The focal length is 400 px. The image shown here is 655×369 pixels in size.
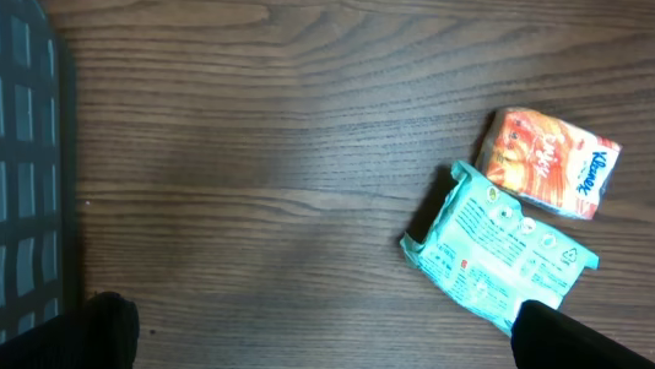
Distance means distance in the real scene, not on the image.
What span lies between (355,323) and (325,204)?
3.28 inches

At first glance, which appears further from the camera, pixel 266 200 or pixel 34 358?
pixel 266 200

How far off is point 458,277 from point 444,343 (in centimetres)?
6.3

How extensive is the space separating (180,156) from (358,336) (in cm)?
17.0

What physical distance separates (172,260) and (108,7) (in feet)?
0.57

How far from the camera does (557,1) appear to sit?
0.28 metres

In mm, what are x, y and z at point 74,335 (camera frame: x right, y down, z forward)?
(-49, 29, 75)

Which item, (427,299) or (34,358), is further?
(427,299)

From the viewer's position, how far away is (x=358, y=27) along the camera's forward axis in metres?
0.27

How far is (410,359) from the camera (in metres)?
0.28

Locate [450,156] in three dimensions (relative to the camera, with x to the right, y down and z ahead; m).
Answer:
(0.084, -0.019, 0.274)

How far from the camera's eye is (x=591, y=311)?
0.28 metres

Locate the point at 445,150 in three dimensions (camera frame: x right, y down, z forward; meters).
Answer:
(0.081, -0.024, 0.273)

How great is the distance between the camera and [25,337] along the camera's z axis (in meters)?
0.07

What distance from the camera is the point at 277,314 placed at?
0.27 metres

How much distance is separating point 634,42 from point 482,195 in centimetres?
17.0

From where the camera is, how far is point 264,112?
0.27 meters

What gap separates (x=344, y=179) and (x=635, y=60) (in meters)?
0.22

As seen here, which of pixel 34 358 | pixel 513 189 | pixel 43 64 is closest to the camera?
pixel 34 358

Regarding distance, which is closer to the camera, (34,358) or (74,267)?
(34,358)

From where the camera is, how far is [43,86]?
7.85 inches

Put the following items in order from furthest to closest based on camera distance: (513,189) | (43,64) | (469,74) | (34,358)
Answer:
(469,74)
(513,189)
(43,64)
(34,358)

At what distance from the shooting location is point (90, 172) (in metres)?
0.26
